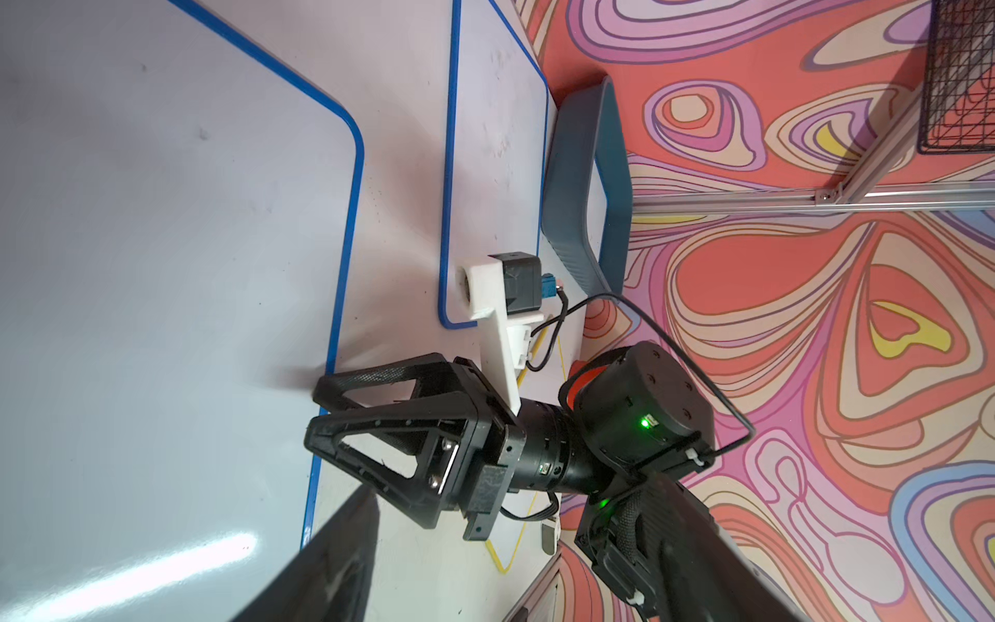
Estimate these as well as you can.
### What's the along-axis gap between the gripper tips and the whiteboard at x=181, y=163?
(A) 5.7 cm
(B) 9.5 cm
(B)

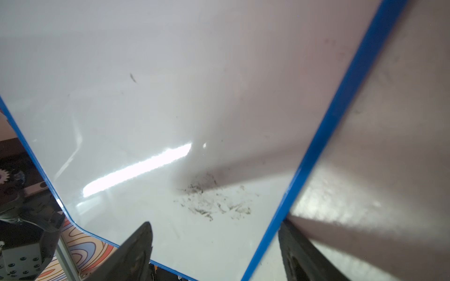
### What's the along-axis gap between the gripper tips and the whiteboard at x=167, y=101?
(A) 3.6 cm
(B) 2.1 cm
(B)

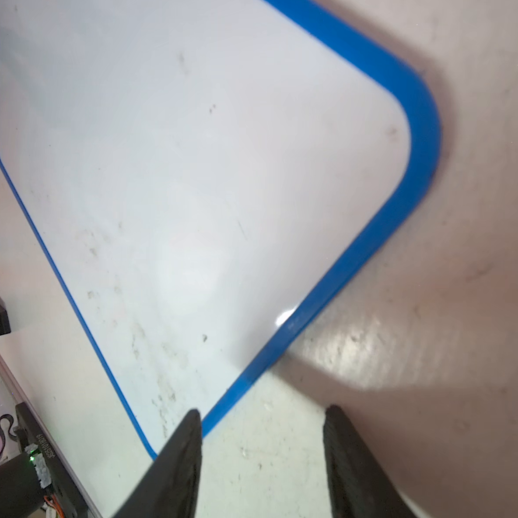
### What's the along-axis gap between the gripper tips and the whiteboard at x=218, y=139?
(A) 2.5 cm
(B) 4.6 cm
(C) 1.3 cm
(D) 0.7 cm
(B)

